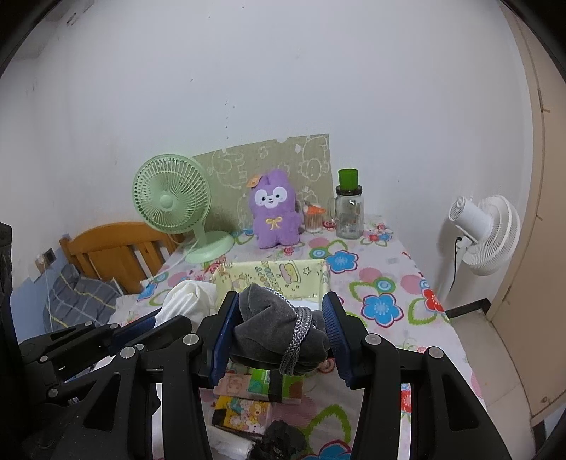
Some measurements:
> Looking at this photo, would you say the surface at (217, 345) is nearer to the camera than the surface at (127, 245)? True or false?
true
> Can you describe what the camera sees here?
A black gripper reaches toward a cluttered table, with a dark grey bundle of fabric between its jaws. Behind it on the table are a green fan, a purple plush toy and a clear jar with a green lid. A wooden chair stands to the left, and a white fan is by the wall on the right.
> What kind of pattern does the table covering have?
Colourful flowers on a white background
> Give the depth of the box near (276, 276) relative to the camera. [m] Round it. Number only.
0.39
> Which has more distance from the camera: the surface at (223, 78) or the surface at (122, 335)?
surface at (223, 78)
